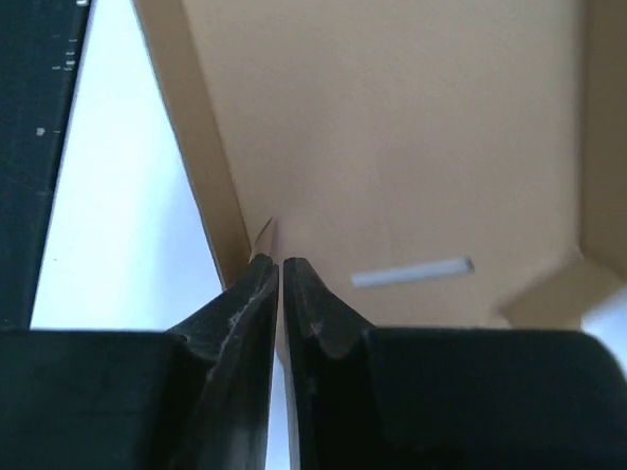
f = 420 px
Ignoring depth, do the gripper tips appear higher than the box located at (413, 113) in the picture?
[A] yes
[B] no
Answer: [B] no
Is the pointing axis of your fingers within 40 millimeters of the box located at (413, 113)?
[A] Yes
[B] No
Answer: [B] No
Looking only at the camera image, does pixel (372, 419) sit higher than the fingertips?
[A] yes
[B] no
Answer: [B] no
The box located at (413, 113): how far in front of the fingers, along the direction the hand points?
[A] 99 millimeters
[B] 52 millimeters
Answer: [B] 52 millimeters
